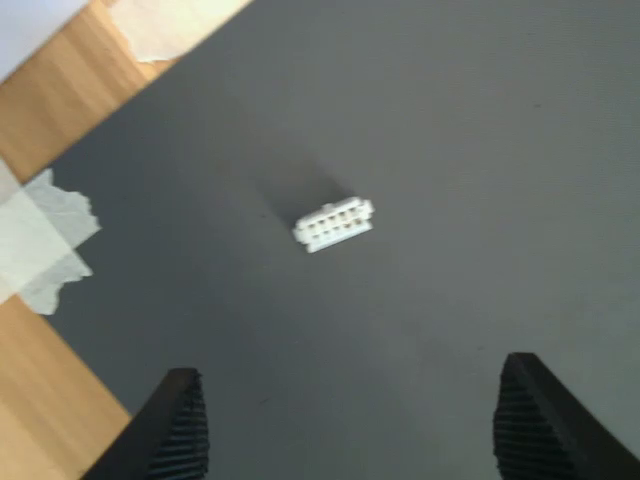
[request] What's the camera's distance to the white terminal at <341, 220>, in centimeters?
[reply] 23.6 centimeters
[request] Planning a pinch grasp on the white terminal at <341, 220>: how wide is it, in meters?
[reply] 0.016 meters
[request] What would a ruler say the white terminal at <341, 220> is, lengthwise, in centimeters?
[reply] 3.2 centimeters
